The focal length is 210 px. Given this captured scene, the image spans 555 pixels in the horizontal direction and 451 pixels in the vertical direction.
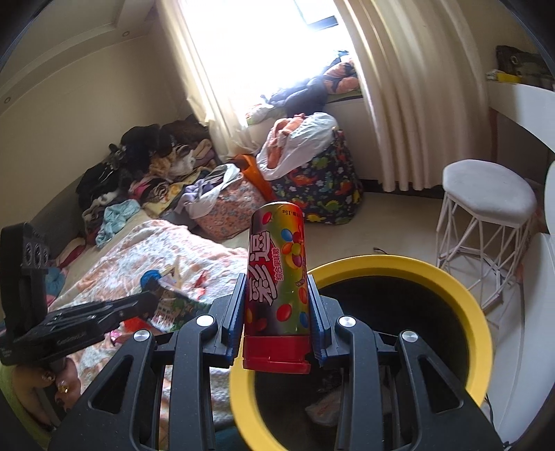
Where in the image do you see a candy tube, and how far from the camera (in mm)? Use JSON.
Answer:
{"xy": [278, 278], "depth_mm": 99}

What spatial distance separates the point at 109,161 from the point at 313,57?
2074 mm

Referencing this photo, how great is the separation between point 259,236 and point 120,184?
6.137 ft

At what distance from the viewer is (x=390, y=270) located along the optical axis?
0.779 ft

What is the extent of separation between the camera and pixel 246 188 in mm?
1538

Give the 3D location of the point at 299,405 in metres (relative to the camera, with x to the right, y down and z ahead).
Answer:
(0.039, 0.289, 0.258)

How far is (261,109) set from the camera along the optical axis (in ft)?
5.013

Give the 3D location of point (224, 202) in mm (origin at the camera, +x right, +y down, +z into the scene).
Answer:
(-348, -175, 1409)

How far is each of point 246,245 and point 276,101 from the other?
1.103 m

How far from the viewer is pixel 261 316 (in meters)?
0.092

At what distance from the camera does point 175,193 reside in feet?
5.387

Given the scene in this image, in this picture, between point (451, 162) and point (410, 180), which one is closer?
point (451, 162)

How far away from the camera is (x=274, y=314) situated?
9.1 centimetres

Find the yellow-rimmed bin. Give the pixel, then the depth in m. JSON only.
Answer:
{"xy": [361, 267], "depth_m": 0.256}

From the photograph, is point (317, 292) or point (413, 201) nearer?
point (317, 292)

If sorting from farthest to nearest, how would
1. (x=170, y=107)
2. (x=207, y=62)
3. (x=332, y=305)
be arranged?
1. (x=170, y=107)
2. (x=207, y=62)
3. (x=332, y=305)

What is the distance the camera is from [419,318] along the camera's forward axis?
0.215 metres

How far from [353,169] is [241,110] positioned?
1.057m

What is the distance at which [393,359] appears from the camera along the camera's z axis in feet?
0.201
